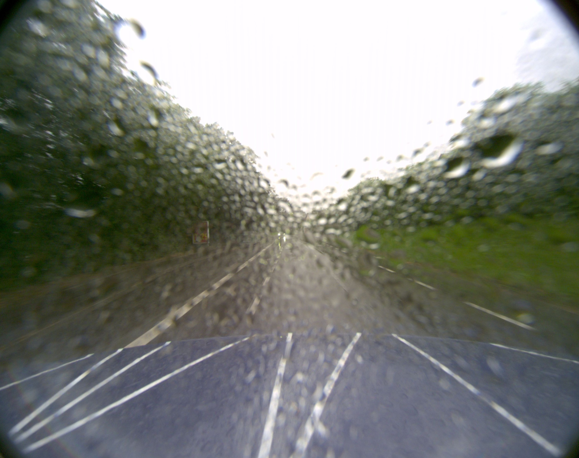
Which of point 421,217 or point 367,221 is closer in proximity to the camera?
point 421,217

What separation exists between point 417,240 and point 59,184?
14136 millimetres

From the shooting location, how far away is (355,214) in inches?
866

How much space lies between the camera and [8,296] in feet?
16.2

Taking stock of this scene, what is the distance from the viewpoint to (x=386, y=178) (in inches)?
618

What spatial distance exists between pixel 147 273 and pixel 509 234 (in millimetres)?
12887

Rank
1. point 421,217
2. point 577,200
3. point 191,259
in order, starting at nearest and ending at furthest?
point 577,200 < point 421,217 < point 191,259

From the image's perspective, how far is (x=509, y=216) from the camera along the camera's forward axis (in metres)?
7.25

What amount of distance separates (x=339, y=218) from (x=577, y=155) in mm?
22564

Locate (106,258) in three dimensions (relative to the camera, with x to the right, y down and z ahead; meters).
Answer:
(-7.25, 1.08, 8.00)

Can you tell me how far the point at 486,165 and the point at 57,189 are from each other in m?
13.3

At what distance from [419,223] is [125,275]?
15.3 m

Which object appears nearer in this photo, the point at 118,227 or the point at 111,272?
the point at 111,272

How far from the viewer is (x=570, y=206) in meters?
5.43

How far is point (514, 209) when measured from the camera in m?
6.78

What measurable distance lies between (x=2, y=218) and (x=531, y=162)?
1434cm

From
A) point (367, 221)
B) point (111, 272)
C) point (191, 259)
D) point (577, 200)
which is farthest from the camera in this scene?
point (367, 221)

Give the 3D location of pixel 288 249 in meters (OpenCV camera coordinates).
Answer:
(-0.20, 1.52, 16.85)

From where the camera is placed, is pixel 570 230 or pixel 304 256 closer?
pixel 570 230

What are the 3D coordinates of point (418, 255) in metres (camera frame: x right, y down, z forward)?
(5.15, 0.98, 8.17)

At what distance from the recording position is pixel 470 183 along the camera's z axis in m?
8.13

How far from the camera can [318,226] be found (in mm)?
48999

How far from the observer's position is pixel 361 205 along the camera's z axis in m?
18.1
